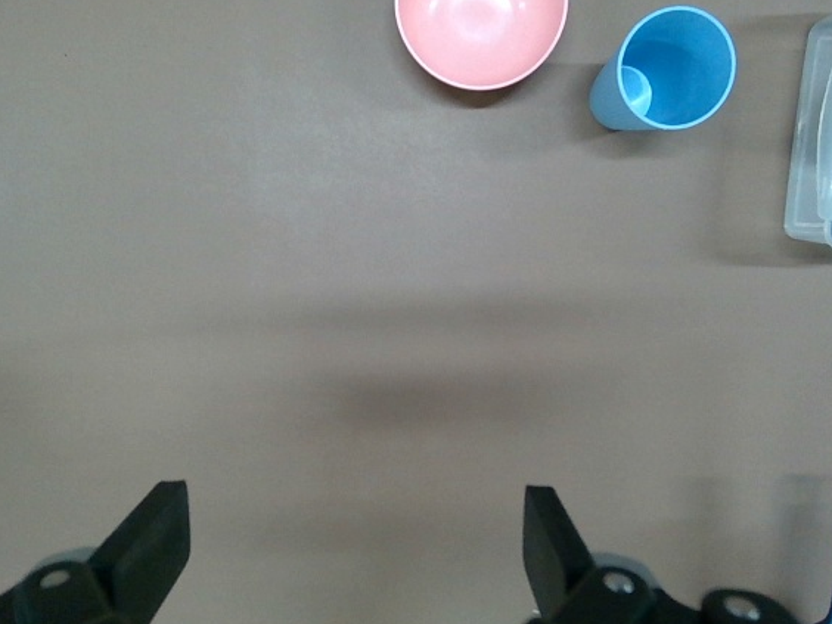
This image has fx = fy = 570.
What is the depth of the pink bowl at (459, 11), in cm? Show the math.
Real span ≈ 13.3 cm
Opposite edges: (396, 11), (565, 11)
Span in the image = 565 − 396 = 169 px
Depth = focal length × real span ÷ span in the image = 570 × 13.3 ÷ 169 = 44.9 cm
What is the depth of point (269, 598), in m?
0.569
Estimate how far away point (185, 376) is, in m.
0.538
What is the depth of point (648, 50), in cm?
45.8
